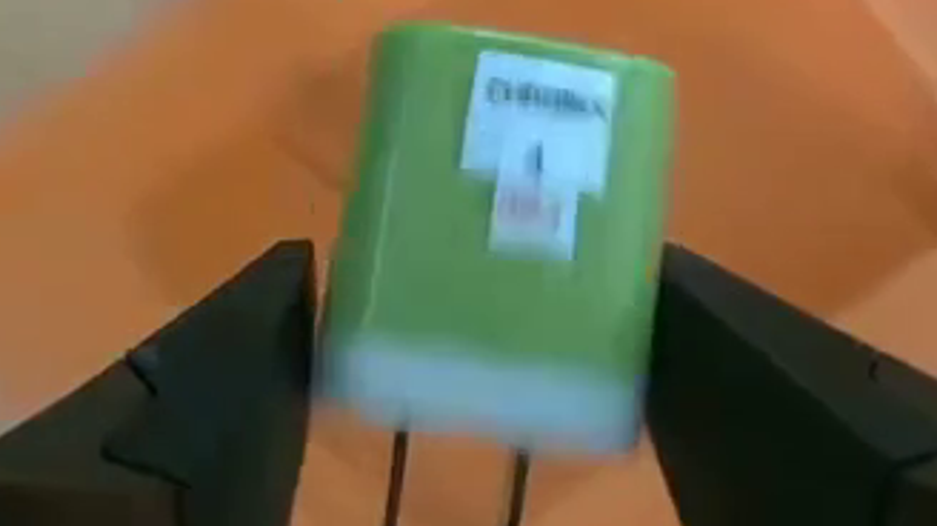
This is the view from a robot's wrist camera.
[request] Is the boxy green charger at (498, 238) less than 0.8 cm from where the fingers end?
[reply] No.
